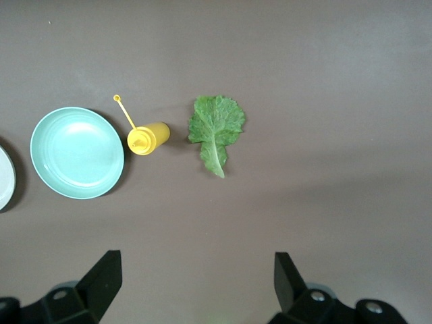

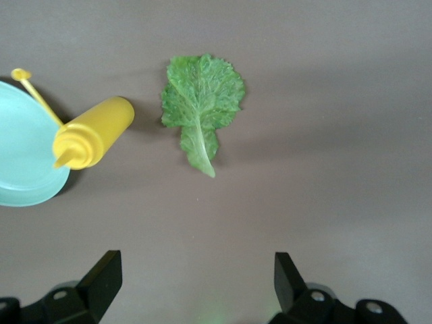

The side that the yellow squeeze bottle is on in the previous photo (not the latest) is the left.
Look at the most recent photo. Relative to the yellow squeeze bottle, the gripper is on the right.
